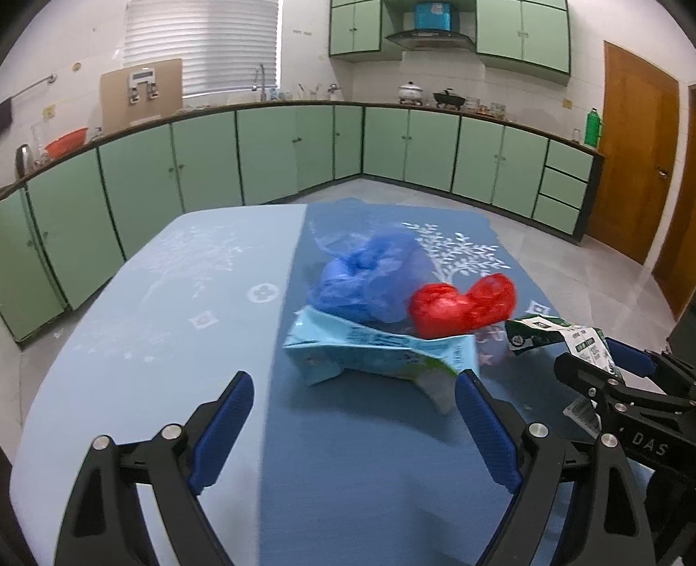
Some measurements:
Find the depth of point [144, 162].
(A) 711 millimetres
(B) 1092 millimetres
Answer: B
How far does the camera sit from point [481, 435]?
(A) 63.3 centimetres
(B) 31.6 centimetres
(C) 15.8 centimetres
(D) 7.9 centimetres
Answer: D
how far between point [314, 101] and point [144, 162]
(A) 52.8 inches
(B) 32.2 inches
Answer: A
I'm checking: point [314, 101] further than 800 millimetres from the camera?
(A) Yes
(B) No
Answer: A
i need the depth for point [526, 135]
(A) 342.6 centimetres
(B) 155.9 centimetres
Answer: B
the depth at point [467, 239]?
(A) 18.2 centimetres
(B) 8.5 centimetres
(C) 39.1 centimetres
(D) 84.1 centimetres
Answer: C
